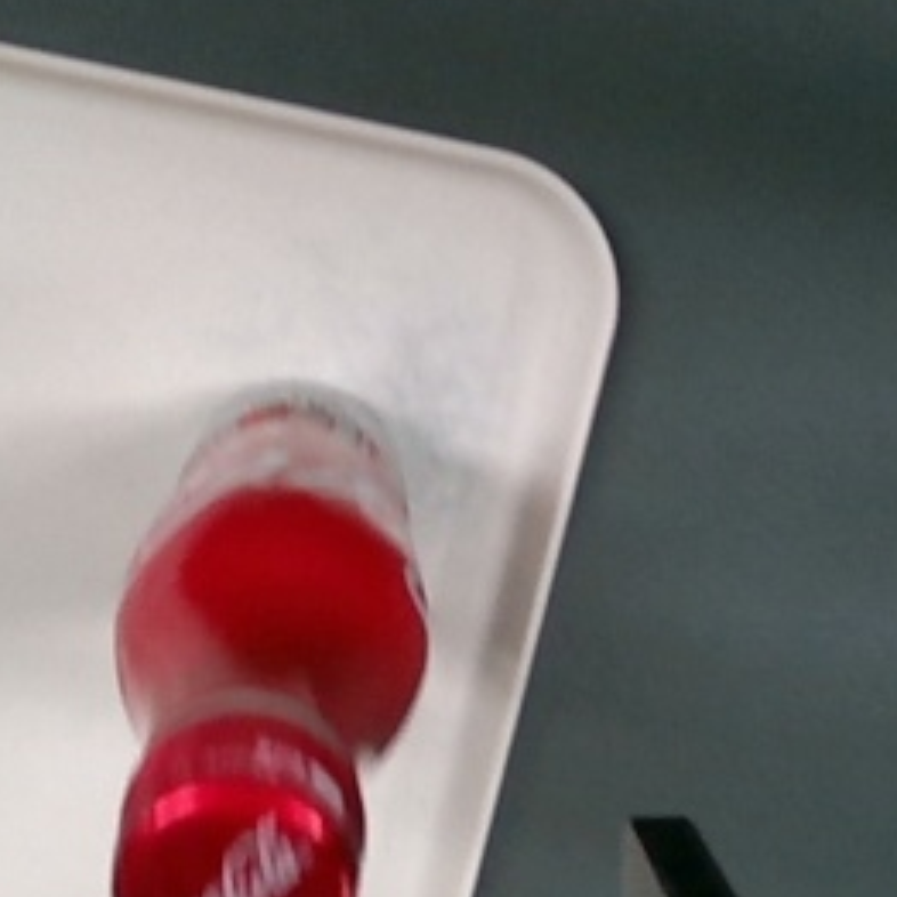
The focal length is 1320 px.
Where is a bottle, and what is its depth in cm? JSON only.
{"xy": [268, 631], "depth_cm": 18.8}
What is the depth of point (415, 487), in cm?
32.1
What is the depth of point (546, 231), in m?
0.310
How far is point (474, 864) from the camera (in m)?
0.335
